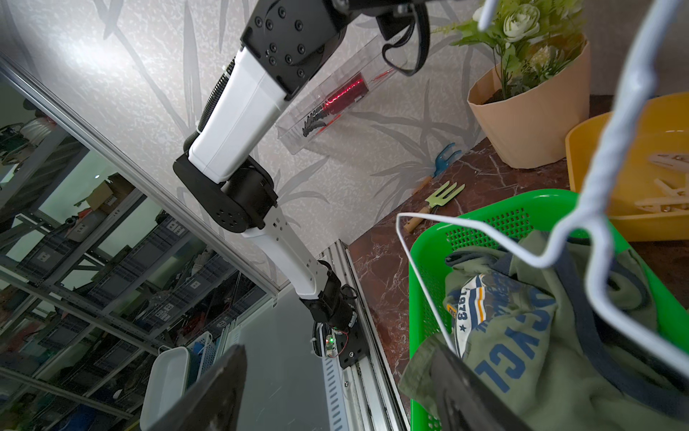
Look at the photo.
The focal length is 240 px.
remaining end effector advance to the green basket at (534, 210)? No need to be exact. 12 in
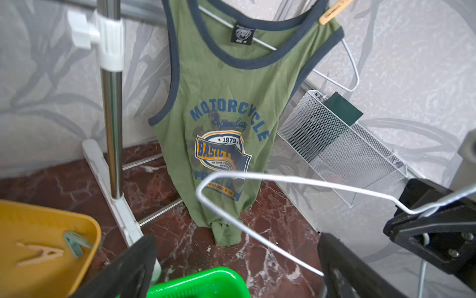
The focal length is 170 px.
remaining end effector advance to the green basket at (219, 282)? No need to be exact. 5 in
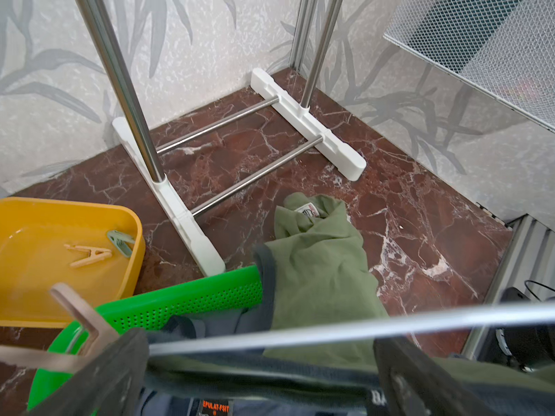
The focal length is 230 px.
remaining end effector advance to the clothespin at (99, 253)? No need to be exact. 10 in
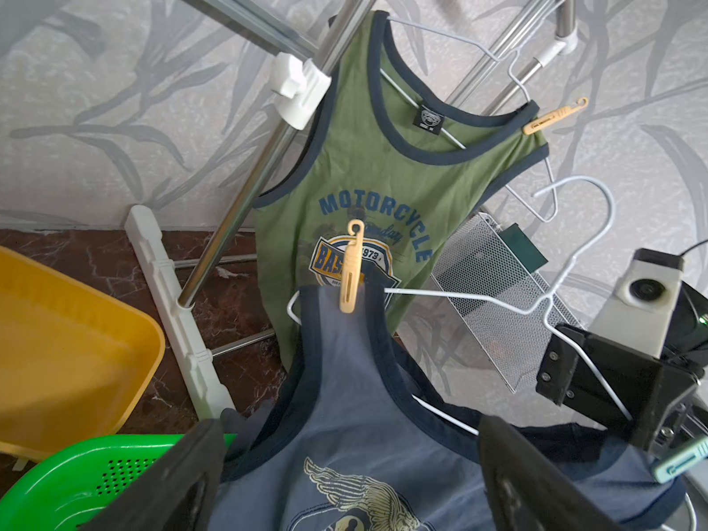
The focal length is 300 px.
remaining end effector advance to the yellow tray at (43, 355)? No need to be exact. 8 in
